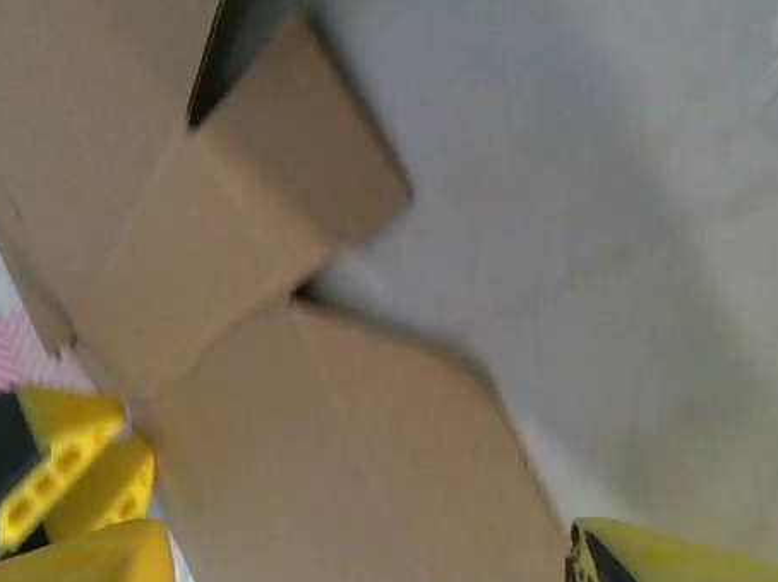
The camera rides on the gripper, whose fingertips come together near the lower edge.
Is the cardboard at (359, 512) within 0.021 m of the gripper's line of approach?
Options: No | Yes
No
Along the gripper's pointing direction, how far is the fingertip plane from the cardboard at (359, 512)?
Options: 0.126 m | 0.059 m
0.059 m
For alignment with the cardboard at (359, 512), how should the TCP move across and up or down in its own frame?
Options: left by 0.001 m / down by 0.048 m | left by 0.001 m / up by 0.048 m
left by 0.001 m / down by 0.048 m
